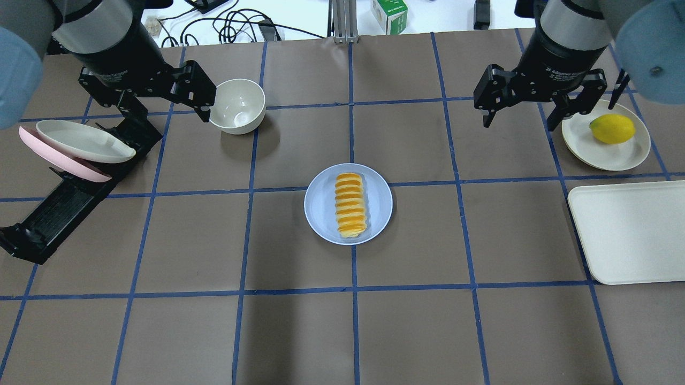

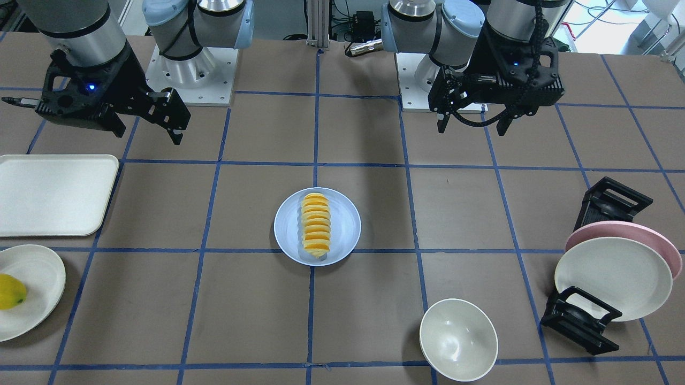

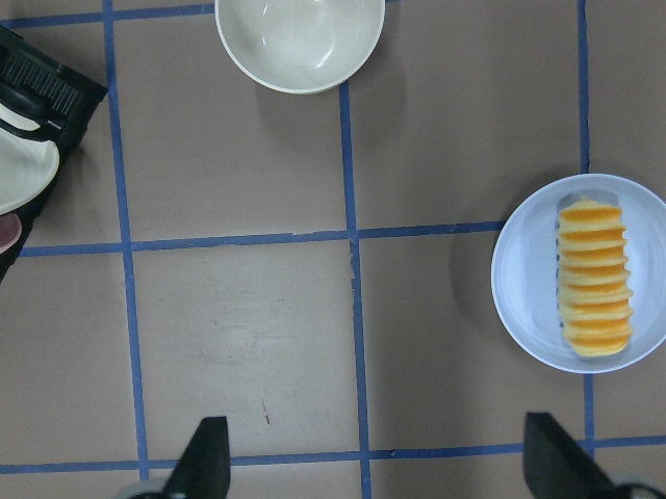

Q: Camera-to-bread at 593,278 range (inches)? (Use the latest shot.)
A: 18.0 inches
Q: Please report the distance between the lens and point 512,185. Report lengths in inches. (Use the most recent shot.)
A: 19.8 inches
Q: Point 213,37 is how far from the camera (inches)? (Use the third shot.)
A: 19.6 inches
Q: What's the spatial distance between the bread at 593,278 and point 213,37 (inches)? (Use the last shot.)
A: 17.6 inches
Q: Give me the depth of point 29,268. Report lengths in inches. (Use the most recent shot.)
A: 20.4 inches
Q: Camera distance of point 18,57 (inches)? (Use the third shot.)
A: 18.2 inches
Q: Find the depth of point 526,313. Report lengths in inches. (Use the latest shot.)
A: 19.9 inches
